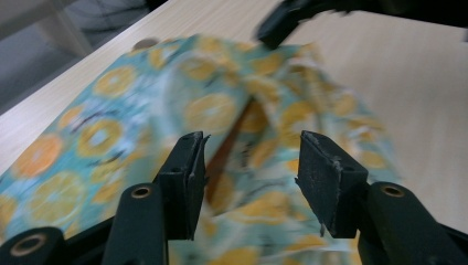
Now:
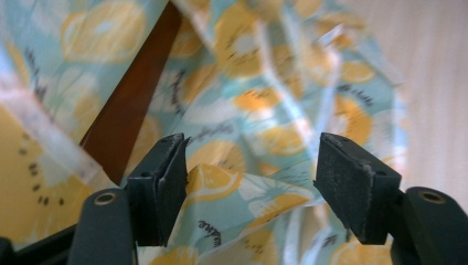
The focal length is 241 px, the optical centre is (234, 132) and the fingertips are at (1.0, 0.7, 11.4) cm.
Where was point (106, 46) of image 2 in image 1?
[209, 125]
